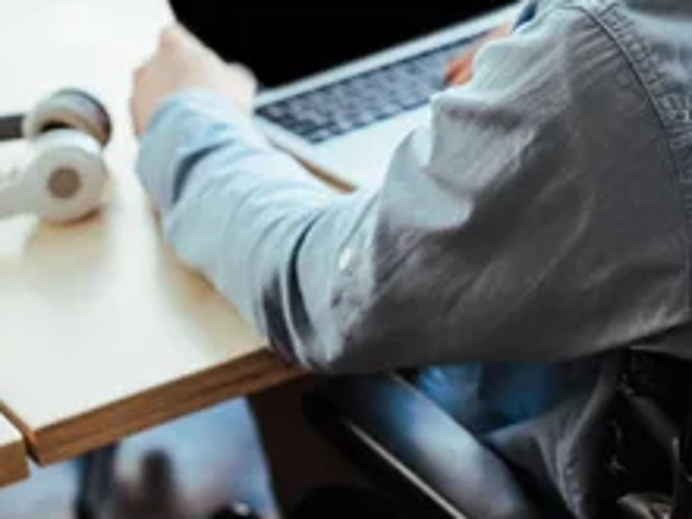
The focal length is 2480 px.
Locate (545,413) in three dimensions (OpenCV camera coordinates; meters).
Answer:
(0.13, 0.10, 1.57)

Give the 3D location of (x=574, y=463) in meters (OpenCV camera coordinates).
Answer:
(0.13, 0.12, 1.44)

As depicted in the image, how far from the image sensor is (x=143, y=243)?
5.91 feet

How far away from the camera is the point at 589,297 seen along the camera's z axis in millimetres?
1335

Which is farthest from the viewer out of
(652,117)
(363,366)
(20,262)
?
(20,262)

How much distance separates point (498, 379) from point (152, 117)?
33 centimetres

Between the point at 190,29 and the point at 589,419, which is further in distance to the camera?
the point at 190,29

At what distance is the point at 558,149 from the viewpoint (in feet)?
4.26

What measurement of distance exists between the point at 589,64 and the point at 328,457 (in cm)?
68

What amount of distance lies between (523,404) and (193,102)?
33 cm

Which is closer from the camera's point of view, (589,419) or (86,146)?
(589,419)

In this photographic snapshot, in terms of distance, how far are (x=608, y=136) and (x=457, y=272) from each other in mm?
147

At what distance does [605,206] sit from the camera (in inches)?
50.9

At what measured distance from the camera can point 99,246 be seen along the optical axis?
5.93 feet

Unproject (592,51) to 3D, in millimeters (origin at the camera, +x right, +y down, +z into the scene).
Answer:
(127, -107, 1276)

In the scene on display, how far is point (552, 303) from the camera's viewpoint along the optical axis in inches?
53.1

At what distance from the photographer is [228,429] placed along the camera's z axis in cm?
309

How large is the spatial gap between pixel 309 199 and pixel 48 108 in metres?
0.34

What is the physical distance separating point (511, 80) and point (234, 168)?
409mm

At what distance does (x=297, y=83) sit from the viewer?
199cm

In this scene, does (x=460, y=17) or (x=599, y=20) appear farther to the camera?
(x=460, y=17)

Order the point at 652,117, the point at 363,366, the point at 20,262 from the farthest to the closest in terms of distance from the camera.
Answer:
the point at 20,262 → the point at 363,366 → the point at 652,117

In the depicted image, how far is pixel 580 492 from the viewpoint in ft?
4.73
